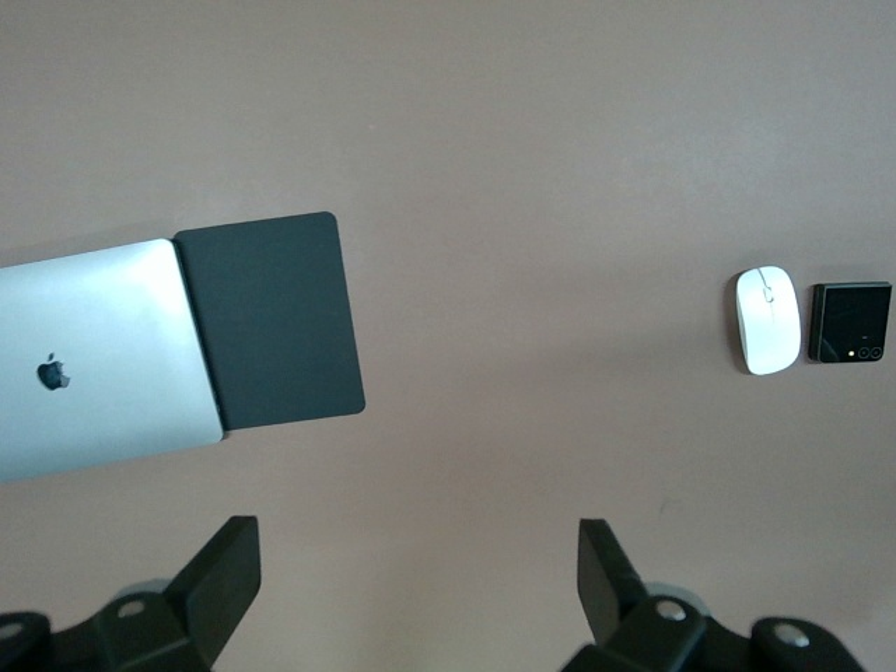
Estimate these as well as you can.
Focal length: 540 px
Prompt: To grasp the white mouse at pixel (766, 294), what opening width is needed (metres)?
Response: About 0.062 m.

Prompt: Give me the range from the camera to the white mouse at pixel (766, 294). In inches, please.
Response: Roughly 21.5 in.

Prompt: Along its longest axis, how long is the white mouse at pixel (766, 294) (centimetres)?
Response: My estimate is 10.7 cm.

